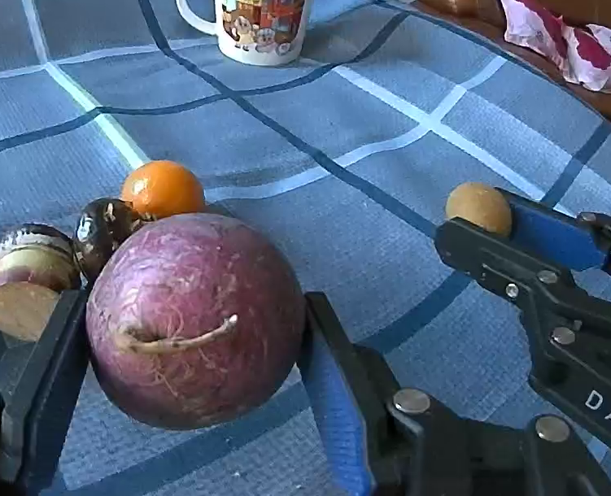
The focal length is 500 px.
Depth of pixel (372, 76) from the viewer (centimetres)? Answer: Approximately 38.5 centimetres.
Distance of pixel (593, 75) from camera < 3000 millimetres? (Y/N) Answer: Y
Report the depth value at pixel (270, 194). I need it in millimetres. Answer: 259 millimetres, roughly.
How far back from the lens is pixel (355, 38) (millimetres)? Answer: That's 421 millimetres.
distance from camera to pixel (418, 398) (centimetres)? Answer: 8.7 centimetres.
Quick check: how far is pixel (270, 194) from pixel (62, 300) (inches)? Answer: Around 6.6 inches.
